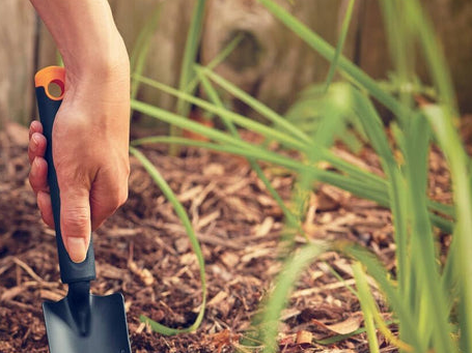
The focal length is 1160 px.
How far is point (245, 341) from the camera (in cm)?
85.5
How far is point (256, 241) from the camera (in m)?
1.00
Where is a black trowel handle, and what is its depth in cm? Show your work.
Pixel: (47, 120)
Opposite edges: (43, 68), (74, 282)
Apparent size = sqrt((74 - 43)^2 + (282 - 68)^2) = 216 px
Real size: about 14.7 cm
Depth = focal length * real size / apparent size = 1160 * 14.7 / 216 = 78.9 cm
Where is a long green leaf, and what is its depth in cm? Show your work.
Pixel: (192, 242)
Opposite edges: (140, 151), (190, 331)
Apparent size = sqrt((190 - 140)^2 + (331 - 151)^2) = 187 px
Real size: about 13.5 cm
Depth = focal length * real size / apparent size = 1160 * 13.5 / 187 = 83.7 cm
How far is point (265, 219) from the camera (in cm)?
104.3
